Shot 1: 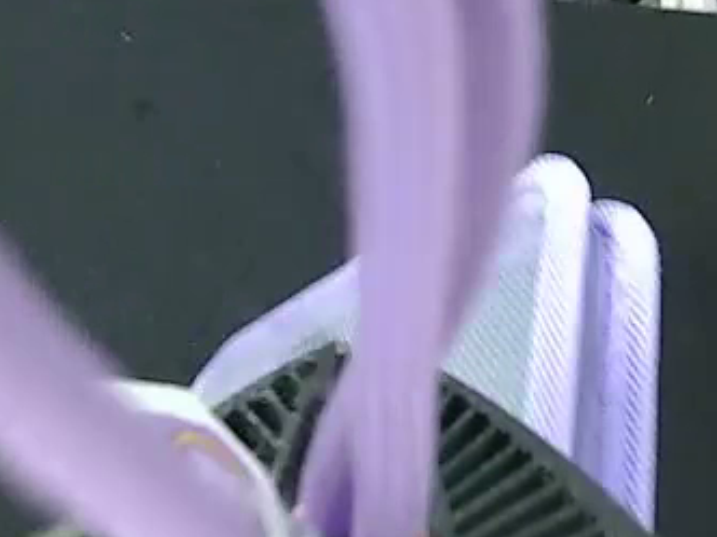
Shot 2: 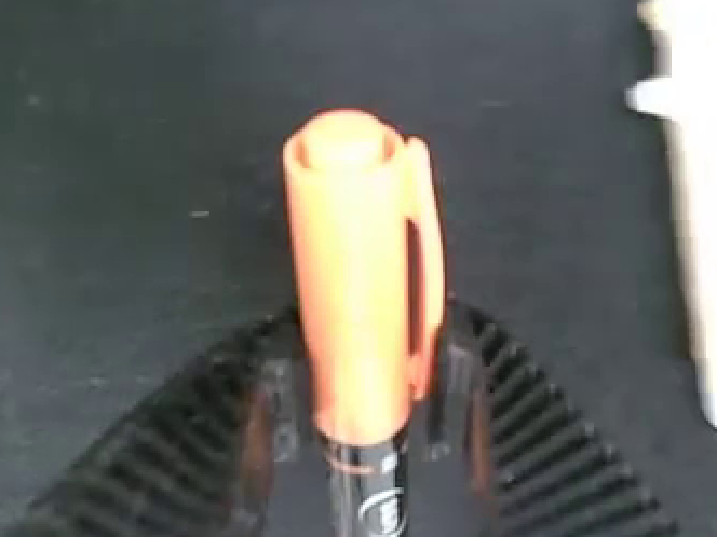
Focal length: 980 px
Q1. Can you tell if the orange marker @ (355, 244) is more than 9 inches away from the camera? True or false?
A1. false

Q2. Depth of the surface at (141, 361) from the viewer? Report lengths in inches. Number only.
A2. 7.0

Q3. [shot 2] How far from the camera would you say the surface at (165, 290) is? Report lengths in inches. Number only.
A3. 6.7

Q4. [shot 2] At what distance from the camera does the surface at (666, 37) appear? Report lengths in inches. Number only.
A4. 5.4

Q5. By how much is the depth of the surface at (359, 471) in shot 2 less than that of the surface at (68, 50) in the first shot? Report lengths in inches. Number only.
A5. 11.6

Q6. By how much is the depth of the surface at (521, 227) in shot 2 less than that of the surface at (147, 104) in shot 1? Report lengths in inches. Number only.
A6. 10.3

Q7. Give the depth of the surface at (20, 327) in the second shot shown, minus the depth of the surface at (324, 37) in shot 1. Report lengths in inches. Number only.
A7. -9.8

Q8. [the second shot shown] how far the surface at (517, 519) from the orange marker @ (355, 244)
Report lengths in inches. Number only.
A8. 1.5

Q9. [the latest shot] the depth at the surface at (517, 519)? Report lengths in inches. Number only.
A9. 3.7

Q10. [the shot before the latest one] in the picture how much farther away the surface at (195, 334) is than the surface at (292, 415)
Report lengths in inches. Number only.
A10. 10.4

